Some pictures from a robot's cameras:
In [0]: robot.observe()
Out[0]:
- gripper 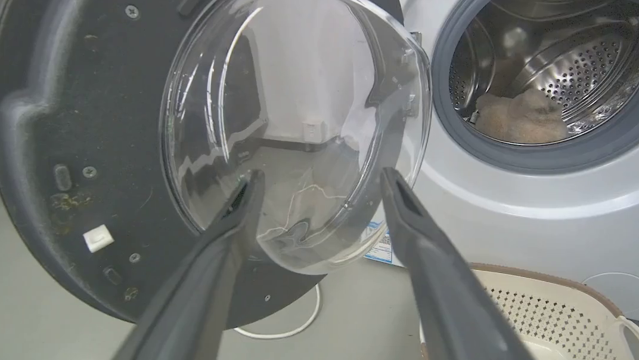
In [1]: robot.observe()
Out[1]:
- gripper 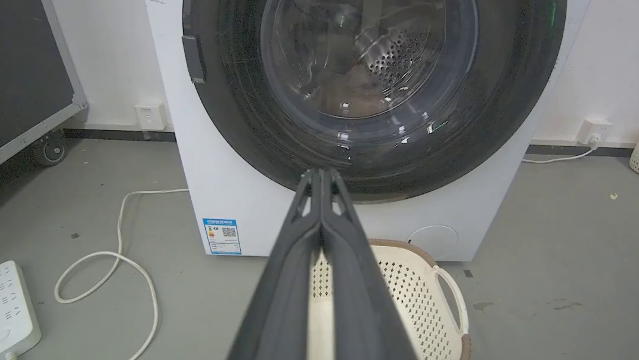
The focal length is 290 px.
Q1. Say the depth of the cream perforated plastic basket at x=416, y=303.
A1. I'd say 56.9 centimetres.

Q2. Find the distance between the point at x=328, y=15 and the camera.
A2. Roughly 41.0 centimetres from the viewpoint.

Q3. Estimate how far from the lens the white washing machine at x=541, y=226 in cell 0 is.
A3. It's roughly 51.2 centimetres from the lens.

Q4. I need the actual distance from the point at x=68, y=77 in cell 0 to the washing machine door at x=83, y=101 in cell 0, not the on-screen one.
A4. It's about 1.6 centimetres.

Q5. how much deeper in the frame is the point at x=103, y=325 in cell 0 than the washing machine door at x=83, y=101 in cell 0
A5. Approximately 53.0 centimetres.

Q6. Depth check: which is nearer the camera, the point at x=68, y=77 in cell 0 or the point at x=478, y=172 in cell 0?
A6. The point at x=68, y=77 in cell 0 is closer.

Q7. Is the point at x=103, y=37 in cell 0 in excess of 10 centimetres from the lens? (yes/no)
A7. Yes.

